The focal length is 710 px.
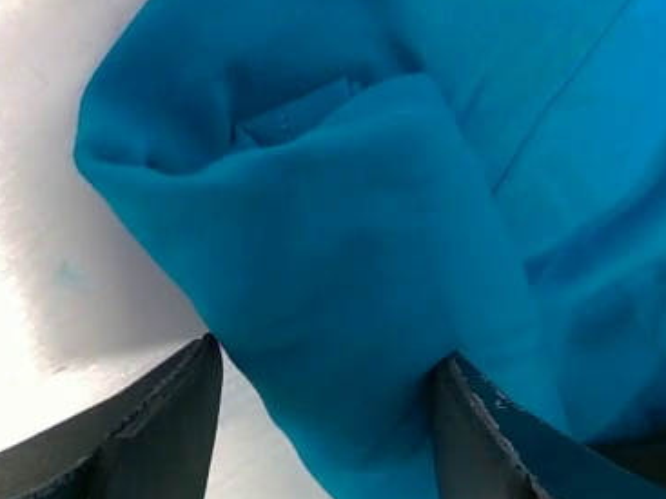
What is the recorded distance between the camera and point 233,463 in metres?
0.18

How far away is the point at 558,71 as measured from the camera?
0.509ft

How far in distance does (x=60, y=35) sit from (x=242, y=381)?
8.5 centimetres

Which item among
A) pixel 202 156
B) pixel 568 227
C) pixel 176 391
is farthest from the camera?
pixel 568 227

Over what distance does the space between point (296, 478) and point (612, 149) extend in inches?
4.49

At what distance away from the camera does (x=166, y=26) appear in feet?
0.42

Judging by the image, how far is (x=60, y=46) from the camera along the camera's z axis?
126mm

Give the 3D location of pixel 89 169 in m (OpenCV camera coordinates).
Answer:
(-0.043, -0.014, 0.128)

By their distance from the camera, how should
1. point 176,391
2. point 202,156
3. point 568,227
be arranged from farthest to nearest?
point 568,227
point 202,156
point 176,391

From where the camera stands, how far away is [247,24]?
131 millimetres

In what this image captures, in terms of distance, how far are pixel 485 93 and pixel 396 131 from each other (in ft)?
0.09

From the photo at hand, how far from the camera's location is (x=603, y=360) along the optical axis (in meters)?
0.19

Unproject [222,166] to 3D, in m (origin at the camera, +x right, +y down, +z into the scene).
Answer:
(-0.020, -0.015, 0.129)

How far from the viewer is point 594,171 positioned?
165 millimetres

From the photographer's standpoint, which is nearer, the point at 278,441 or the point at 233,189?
the point at 233,189

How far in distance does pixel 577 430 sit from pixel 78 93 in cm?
15.0

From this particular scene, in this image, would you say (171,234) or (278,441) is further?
(278,441)

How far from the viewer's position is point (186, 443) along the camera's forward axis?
0.393 ft

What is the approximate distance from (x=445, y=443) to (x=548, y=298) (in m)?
0.06

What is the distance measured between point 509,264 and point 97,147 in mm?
89

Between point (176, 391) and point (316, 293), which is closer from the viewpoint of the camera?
point (176, 391)

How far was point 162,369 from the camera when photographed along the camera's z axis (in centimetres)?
12.5

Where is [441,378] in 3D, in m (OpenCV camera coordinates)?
(0.021, 0.024, 0.133)
